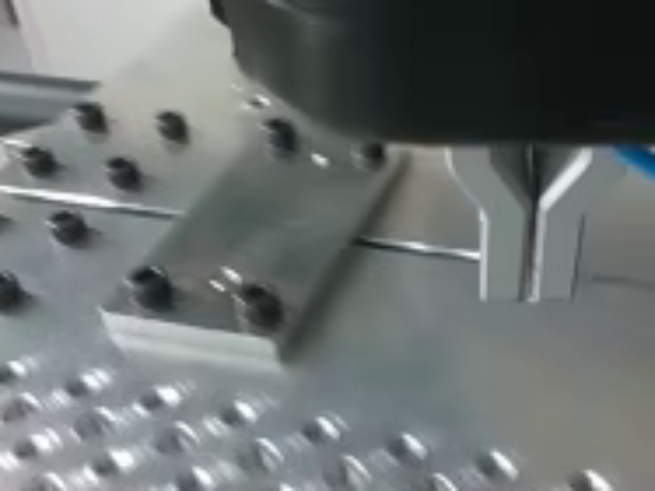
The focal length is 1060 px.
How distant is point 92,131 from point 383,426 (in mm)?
175

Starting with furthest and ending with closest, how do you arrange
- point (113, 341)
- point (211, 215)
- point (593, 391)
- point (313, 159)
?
point (313, 159) → point (211, 215) → point (113, 341) → point (593, 391)

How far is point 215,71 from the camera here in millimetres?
392

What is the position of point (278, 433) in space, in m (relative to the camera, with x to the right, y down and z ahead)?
(-0.011, 0.041, 0.238)

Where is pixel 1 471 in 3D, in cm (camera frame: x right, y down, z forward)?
(-6.9, 4.8, 24.0)

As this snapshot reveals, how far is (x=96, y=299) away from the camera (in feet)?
0.94

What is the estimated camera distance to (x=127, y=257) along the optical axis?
30.1 cm

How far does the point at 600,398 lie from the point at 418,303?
0.06 meters

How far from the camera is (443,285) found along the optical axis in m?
0.27

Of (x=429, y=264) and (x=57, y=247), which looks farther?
(x=57, y=247)

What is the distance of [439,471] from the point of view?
0.22m

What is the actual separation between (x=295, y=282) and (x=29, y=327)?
0.07 m

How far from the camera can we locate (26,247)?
311 mm

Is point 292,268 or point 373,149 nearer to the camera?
point 292,268

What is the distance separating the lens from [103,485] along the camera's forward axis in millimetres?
232

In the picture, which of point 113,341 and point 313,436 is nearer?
point 313,436

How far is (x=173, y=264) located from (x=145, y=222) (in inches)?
1.25

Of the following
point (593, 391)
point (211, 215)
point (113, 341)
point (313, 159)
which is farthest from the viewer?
point (313, 159)

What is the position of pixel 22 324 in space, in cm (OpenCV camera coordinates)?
(-7.7, 2.0, 28.2)

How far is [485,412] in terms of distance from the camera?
0.23 m

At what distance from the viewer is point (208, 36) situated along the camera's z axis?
1.371 ft

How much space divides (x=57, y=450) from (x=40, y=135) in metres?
0.15

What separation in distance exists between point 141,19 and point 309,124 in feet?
4.97
